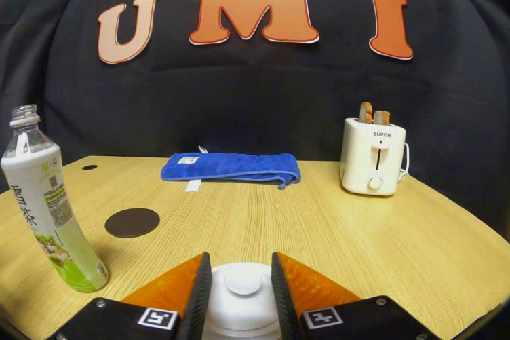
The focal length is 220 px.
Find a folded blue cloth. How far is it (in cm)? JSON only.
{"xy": [230, 168], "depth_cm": 52.3}
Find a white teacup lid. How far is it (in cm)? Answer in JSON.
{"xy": [241, 299], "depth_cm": 11.6}
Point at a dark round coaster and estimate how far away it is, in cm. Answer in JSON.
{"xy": [132, 222], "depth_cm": 31.5}
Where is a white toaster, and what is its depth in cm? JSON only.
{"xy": [374, 157], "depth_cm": 37.7}
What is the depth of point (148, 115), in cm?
64.6
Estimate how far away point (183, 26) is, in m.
0.515
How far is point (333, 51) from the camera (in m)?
0.499
